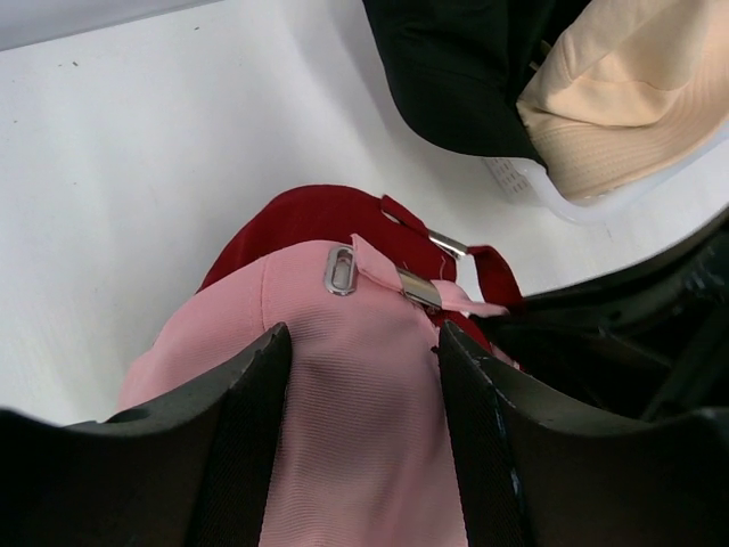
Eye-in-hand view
Q: What side-to-side motion aligns the claw with the small shiny metal buckle at 340,262 (millimeters)?
A: Left 6 mm.
Q: remaining TCP advance to the small shiny metal buckle at 340,262 (millimeters)?
A: 14 mm.
